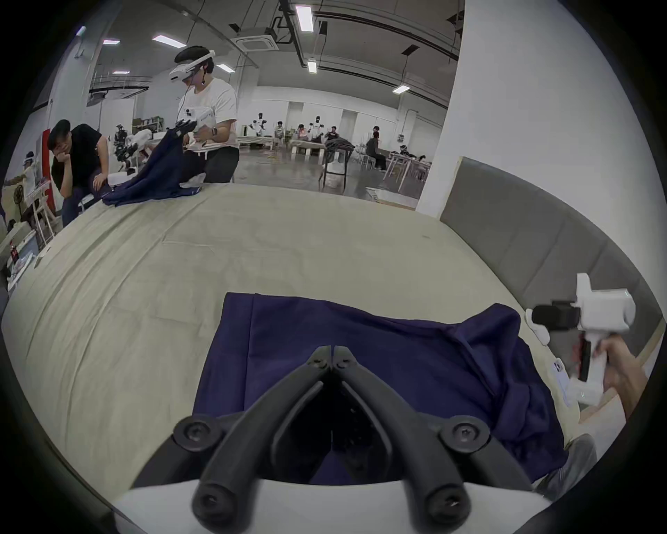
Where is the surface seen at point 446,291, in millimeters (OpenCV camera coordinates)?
(278, 60, 437)

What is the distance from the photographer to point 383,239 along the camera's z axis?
1.929 ft

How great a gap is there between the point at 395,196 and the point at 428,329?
3.40m

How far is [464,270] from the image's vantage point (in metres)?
0.56

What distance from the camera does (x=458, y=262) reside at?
588mm

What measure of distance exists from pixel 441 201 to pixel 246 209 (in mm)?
1166

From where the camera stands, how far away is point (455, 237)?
80.0 centimetres

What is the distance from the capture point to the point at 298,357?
0.19m

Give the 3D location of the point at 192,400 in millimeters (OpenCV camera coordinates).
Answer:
(-167, 157, 159)

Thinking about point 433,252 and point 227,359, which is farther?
point 433,252

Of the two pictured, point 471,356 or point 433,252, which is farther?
point 433,252

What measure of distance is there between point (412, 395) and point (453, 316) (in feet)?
0.90

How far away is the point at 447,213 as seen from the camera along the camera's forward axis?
91.4cm

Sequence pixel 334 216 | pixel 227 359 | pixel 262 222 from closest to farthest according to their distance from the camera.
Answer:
pixel 227 359, pixel 262 222, pixel 334 216

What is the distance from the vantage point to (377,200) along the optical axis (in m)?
2.75

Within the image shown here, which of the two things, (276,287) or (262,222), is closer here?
(276,287)

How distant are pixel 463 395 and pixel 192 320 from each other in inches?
14.95

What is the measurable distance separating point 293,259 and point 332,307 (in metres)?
0.20

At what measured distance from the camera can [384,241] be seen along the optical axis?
58.1 centimetres

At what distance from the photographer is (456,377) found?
0.19 meters

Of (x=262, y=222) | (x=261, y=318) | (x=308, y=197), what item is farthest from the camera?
(x=308, y=197)

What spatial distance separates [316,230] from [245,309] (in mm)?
333

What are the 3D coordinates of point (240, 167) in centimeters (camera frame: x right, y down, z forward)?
(-186.0, -200.4, 334.7)
